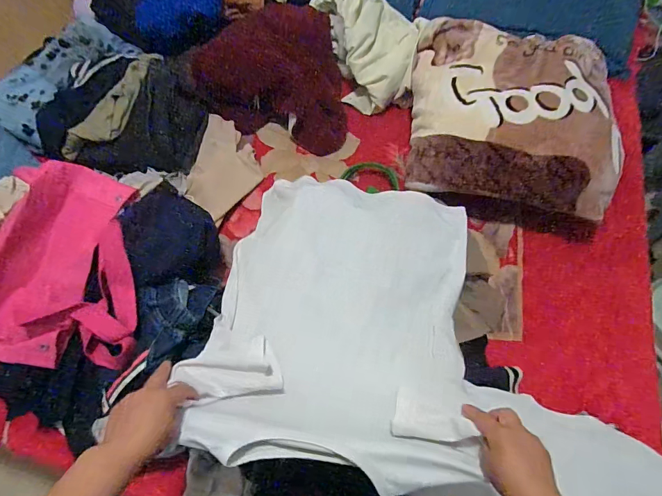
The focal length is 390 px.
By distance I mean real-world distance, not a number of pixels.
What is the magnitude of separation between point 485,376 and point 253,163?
2.419 feet

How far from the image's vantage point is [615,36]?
1.383 metres

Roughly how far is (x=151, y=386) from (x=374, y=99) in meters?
0.927

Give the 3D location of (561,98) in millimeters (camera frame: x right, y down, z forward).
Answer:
(497, -322, 859)

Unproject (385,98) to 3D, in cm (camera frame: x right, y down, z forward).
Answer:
(15.0, -41.3, 110.0)

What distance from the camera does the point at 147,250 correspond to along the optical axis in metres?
0.683

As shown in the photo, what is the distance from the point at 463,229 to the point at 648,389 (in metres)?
0.504

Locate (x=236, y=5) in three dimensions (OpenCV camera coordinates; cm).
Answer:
(-26.6, -68.3, 111.6)

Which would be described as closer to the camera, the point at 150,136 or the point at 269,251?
the point at 269,251

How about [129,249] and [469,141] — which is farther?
[469,141]

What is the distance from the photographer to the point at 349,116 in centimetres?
112.5

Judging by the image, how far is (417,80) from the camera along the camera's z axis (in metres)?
0.989

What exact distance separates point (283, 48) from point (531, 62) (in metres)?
0.665

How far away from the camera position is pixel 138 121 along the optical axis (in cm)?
93.8

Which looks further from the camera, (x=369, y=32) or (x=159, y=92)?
(x=369, y=32)

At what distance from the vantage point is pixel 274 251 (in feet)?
2.364

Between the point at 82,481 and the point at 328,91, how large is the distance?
3.491 ft

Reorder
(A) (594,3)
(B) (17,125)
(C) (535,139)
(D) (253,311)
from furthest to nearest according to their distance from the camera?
(A) (594,3) > (B) (17,125) > (C) (535,139) > (D) (253,311)

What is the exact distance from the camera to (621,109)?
1368 mm

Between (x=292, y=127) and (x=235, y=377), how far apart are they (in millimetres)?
724

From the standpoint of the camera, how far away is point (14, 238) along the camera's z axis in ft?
2.116

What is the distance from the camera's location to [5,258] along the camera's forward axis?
632 mm

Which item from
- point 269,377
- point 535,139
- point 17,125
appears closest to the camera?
point 269,377
